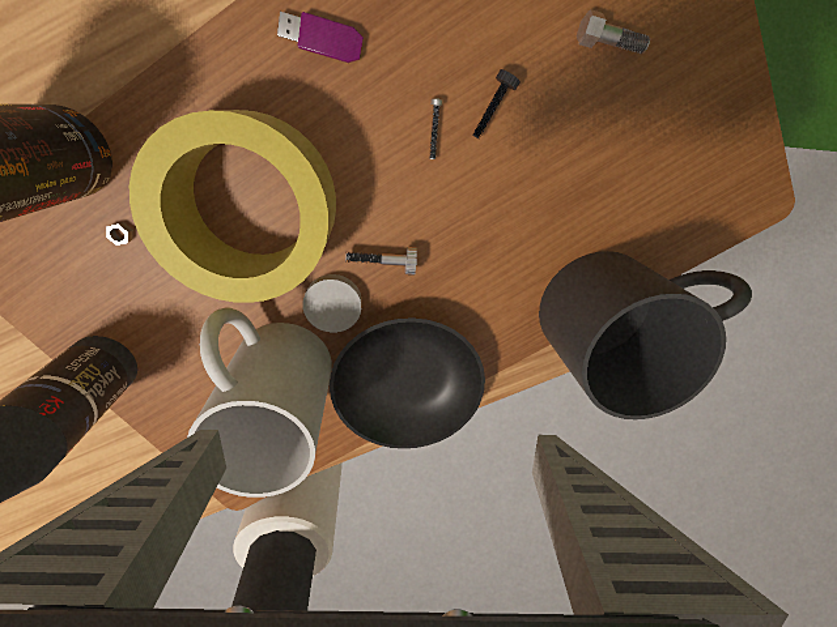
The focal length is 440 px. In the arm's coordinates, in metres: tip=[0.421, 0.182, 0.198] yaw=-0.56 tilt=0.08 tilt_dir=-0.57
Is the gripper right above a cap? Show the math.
Cap: pixel (332, 303)
Going straight down, the gripper lands at: (380, 241)
Gap right in the image ≈ -0.034 m
Gap up in the image ≈ -0.043 m
Image right, in the arm's axes = (cos(yaw), sin(yaw)) = (cos(-0.56), sin(-0.56)) = (0.847, -0.531)
Image up, in the arm's axes = (-sin(yaw), cos(yaw)) = (0.531, 0.847)
Move = gap right × image right + gap up × image up = -0.034 × (0.847, -0.531) + (-0.043) × (0.531, 0.847) = (-0.052, -0.018) m
Goal = tip + move = (0.421, 0.182) + (-0.052, -0.018) = (0.369, 0.164) m
Length of the move = √((-0.052)² + (-0.018)²) = 0.055 m
Lined up (within 0.02 m)? 0.055 ≥ 0.02, so no
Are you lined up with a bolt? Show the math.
Bolt: pixel (389, 259)
Going straight down, the gripper lands at: (380, 241)
Gap right in the image ≈ 0.006 m
Gap up in the image ≈ -0.009 m
Image right, in the arm's axes = (cos(yaw), sin(yaw)) = (cos(-0.56), sin(-0.56)) = (0.847, -0.531)
Image up, in the arm's axes = (-sin(yaw), cos(yaw)) = (0.531, 0.847)
Move = gap right × image right + gap up × image up = 0.006 × (0.847, -0.531) + (-0.009) × (0.531, 0.847) = (0.000, -0.011) m
Goal = tip + move = (0.421, 0.182) + (0.000, -0.011) = (0.421, 0.171) m
Length of the move = √(0.000² + (-0.011)²) = 0.011 m
Lined up (within 0.02 m)? 0.011 < 0.02, so yes
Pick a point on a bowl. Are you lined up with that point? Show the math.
Bowl: pixel (407, 383)
Going straight down, the gripper lands at: (380, 241)
Gap right in the image ≈ 0.019 m
Gap up in the image ≈ -0.118 m
Image right, in the arm's axes = (cos(yaw), sin(yaw)) = (cos(-0.56), sin(-0.56)) = (0.847, -0.531)
Image up, in the arm's axes = (-sin(yaw), cos(yaw)) = (0.531, 0.847)
Move = gap right × image right + gap up × image up = 0.019 × (0.847, -0.531) + (-0.118) × (0.531, 0.847) = (-0.047, -0.110) m
Goal = tip + move = (0.421, 0.182) + (-0.047, -0.110) = (0.374, 0.072) m
Length of the move = √((-0.047)² + (-0.110)²) = 0.120 m
Lined up (within 0.02 m)? 0.120 ≥ 0.02, so no
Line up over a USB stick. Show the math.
USB stick: pixel (322, 35)
Going straight down, the gripper lands at: (380, 241)
Gap right in the image ≈ -0.031 m
Gap up in the image ≈ 0.121 m
Image right, in the arm's axes = (cos(yaw), sin(yaw)) = (cos(-0.56), sin(-0.56)) = (0.847, -0.531)
Image up, in the arm's axes = (-sin(yaw), cos(yaw)) = (0.531, 0.847)
Move = gap right × image right + gap up × image up = -0.031 × (0.847, -0.531) + 0.121 × (0.531, 0.847) = (0.038, 0.119) m
Goal = tip + move = (0.421, 0.182) + (0.038, 0.119) = (0.459, 0.301) m
Length of the move = √(0.038² + 0.119²) = 0.125 m
Already lined up (within 0.02 m)? 0.125 ≥ 0.02, so no
